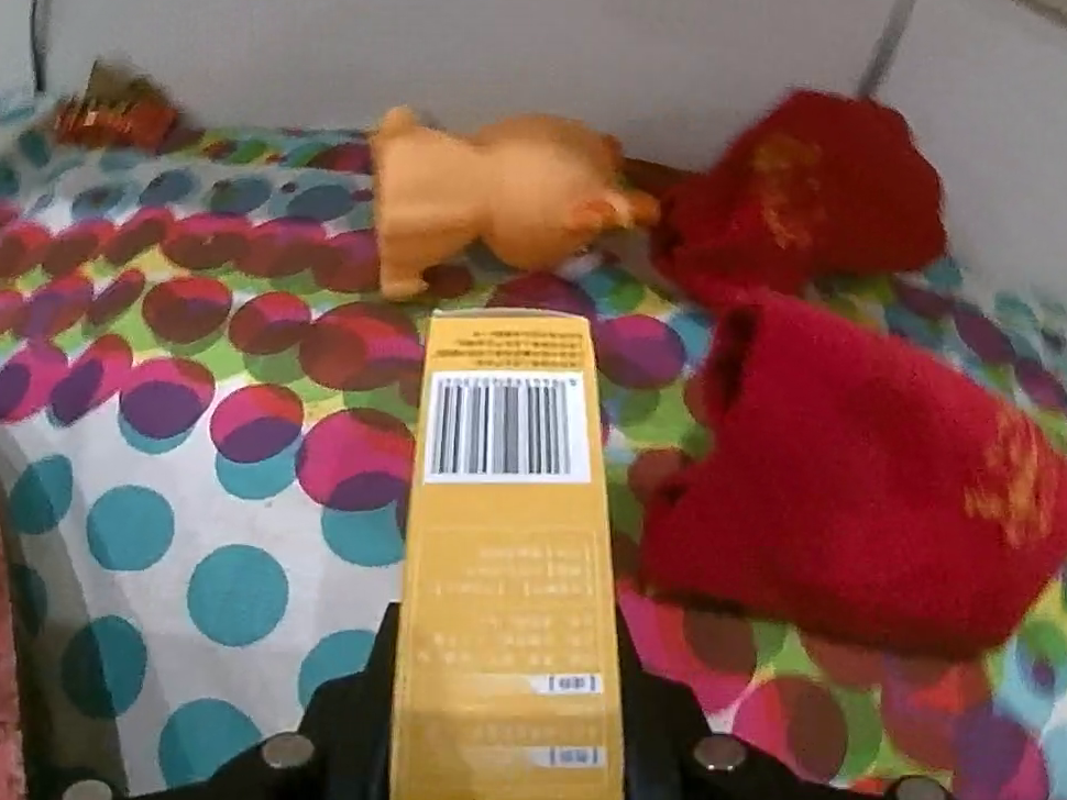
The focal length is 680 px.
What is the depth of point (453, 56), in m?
0.224
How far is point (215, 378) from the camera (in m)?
0.178
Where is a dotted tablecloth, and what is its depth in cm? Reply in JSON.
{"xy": [206, 554], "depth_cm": 14.8}
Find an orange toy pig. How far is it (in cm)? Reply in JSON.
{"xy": [492, 197], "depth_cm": 17.3}
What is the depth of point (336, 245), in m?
0.212
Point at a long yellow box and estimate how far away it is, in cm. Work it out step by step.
Position in the image: (508, 565)
Endpoints: (402, 568), (612, 568)
Span in the image = 612 - 402 = 210 px
Physical span: about 2.9 cm
Depth = focal length * physical span / span in the image = 680 * 2.9 / 210 = 9.4 cm
